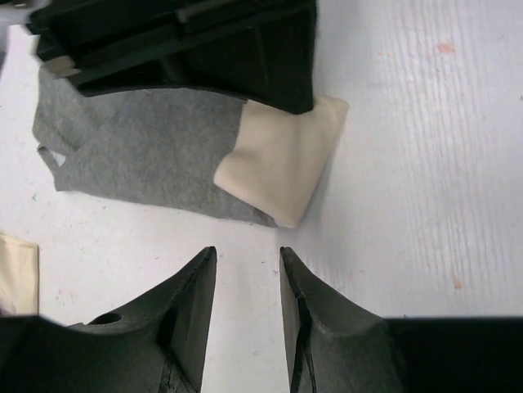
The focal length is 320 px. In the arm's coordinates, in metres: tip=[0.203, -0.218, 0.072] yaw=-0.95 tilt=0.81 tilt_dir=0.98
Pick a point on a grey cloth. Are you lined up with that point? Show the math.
Grey cloth: at (142, 146)
Spot straight below the gripper: (286, 228)
Offset right in the image ≈ -0.103 m
Offset up in the image ≈ 0.054 m
Image right, in the arm's axes = (cos(yaw), sin(yaw)) = (cos(-0.95), sin(-0.95)) = (0.582, -0.813)
Image up, in the arm's axes = (-sin(yaw), cos(yaw)) = (0.813, 0.582)
Move = offset right × image right + offset up × image up = -0.103 × (0.582, -0.813) + 0.054 × (0.813, 0.582) = (-0.016, 0.115) m
Goal = tip + move = (0.203, -0.218) + (-0.016, 0.115) = (0.187, -0.103) m
Distance to move = √((-0.016)² + 0.115²) = 0.116 m
Lined up (within 0.02 m)? 0.116 ≥ 0.02, so no
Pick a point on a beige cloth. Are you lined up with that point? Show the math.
Beige cloth: at (271, 171)
Spot straight below the gripper: (286, 228)
Offset right in the image ≈ -0.003 m
Offset up in the image ≈ 0.037 m
Image right, in the arm's axes = (cos(yaw), sin(yaw)) = (cos(-0.95), sin(-0.95)) = (0.582, -0.813)
Image up, in the arm's axes = (-sin(yaw), cos(yaw)) = (0.813, 0.582)
Move = offset right × image right + offset up × image up = -0.003 × (0.582, -0.813) + 0.037 × (0.813, 0.582) = (0.028, 0.024) m
Goal = tip + move = (0.203, -0.218) + (0.028, 0.024) = (0.231, -0.194) m
Distance to move = √(0.028² + 0.024²) = 0.037 m
Lined up (within 0.02 m)? 0.037 ≥ 0.02, so no
